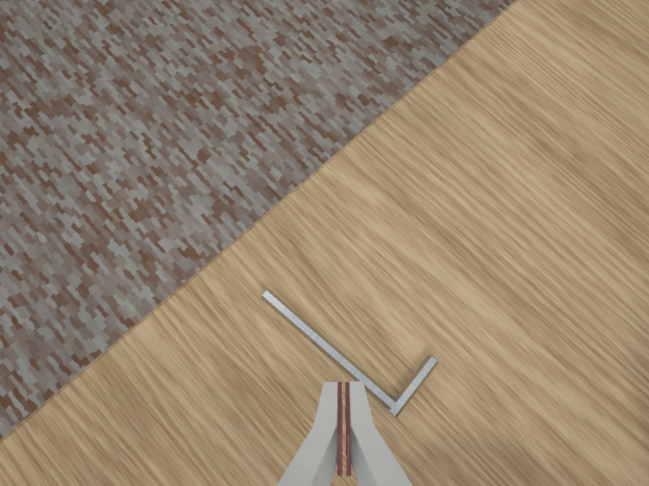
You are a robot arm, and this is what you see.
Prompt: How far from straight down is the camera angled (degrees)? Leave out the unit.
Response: 16

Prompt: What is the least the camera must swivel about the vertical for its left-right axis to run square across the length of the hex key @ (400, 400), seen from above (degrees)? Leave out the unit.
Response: 47

